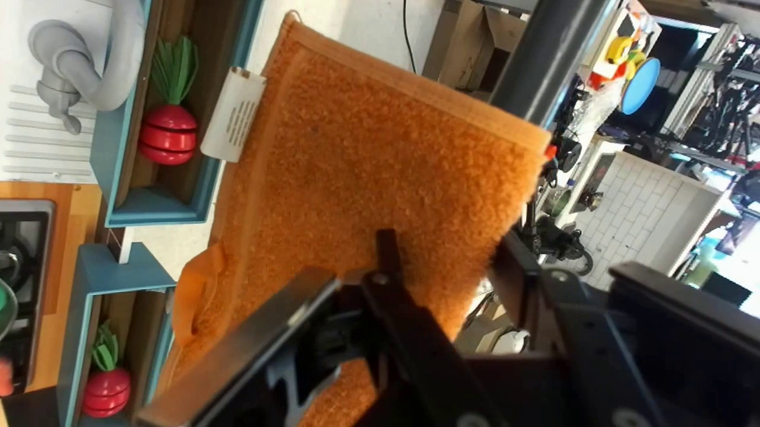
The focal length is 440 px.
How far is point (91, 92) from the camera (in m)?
0.357
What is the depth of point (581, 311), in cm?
10.7
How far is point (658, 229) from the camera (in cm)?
227.5
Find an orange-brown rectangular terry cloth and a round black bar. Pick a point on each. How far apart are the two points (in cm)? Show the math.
Orange-brown rectangular terry cloth: pixel (378, 152), depth ≈ 16.7 cm
Round black bar: pixel (566, 21), depth ≈ 15.4 cm
Offset in the image plane ≈ 8.0 cm
Depth offset = 16.7 - 15.4 = 1.3 cm
Distance = √(offset in the image plane² + depth offset²) = √(8.0² + 1.3²) = 8.1 cm
